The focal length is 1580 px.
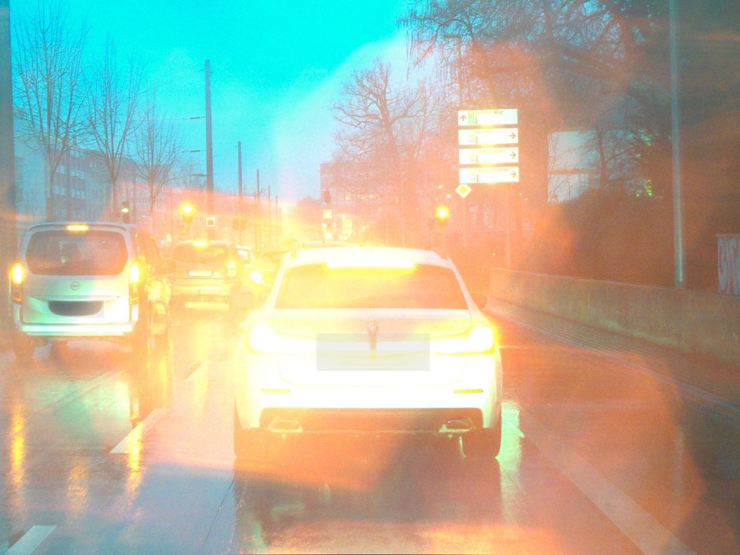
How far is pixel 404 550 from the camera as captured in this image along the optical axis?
9937mm

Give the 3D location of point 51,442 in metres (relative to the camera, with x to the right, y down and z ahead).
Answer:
(-4.06, 2.09, 20.12)

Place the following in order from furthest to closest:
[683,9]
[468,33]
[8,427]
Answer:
[468,33] → [683,9] → [8,427]

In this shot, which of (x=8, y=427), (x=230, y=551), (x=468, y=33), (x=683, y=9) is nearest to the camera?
(x=230, y=551)

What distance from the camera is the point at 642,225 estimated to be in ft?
98.1

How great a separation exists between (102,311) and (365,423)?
10.8 meters

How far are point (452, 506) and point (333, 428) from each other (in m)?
0.89

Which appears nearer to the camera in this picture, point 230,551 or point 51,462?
point 230,551

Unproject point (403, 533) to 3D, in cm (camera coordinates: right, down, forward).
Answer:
(21, 159, 991)

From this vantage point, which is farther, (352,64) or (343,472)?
(352,64)

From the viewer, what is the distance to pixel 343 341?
9.99m

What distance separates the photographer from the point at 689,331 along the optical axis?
2010 centimetres

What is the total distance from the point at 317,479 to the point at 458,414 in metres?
0.98

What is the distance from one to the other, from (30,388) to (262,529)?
10.9m

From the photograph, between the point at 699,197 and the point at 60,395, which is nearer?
the point at 60,395

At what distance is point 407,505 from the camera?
997cm

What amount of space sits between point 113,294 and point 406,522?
433 inches

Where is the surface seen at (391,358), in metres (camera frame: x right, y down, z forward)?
(0.14, 0.51, 10.01)

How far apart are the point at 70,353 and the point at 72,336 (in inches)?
10.2

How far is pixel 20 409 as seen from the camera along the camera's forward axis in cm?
2014

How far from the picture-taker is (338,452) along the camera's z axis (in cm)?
1000

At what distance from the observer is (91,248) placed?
20.2 metres

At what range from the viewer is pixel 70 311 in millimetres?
20247
